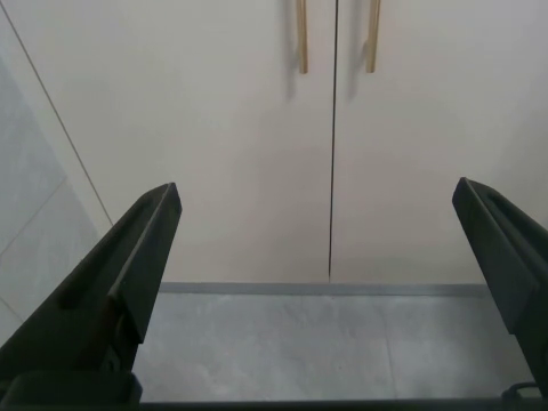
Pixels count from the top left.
Input: Estimate depth: the point at (x=404, y=348). (in cm) A rough figure will do. Leave out the unit.
Output: 75
Input: Estimate how far the point at (x=489, y=373) lies from the point at (x=413, y=166) in the physical scene. (in cm) A rough figure will do. Leave out the unit.
Output: 47
Input: The point at (x=243, y=39) to the point at (x=404, y=348), how far, in cm? A rough figure will do. Leave out the unit.
Output: 65
Input: Determine whether the point at (x=301, y=96) is positioned at a distance of less than 90 cm from the camera. (Y/N)
Output: Y.
Input: Which has the larger depth value, the point at (x=489, y=373) or the point at (x=388, y=170)?
Output: point at (x=489, y=373)
Input: How far away from the viewer does the point at (x=413, y=166) sit, in cm? A rough figure will do. Leave out the unit.
Output: 54
Input: How much distance separates the camera from the point at (x=329, y=22), in cm? A rough figure will do. Leave out the unit.
Output: 41
Input: How far off is the point at (x=243, y=39) from whoever took this picture, in cm? A rough figure will do. Leave out the unit.
Output: 44
